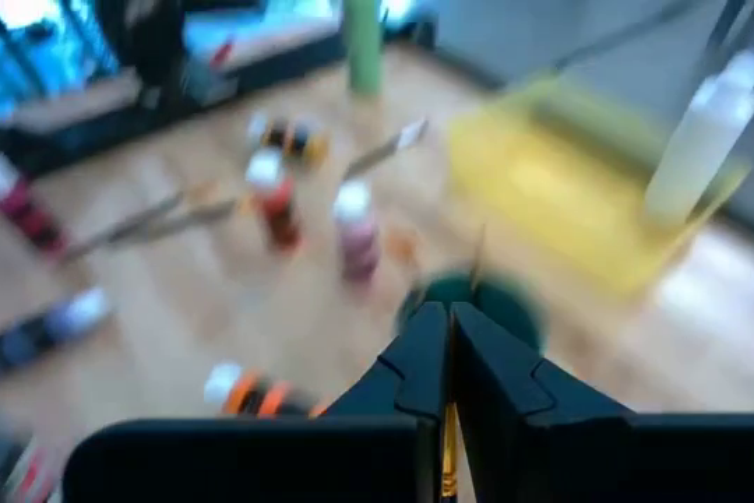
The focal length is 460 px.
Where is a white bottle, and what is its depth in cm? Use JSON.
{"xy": [728, 98], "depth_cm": 38.0}
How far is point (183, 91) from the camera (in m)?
0.588
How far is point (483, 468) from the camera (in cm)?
7.7
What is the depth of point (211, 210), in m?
0.495
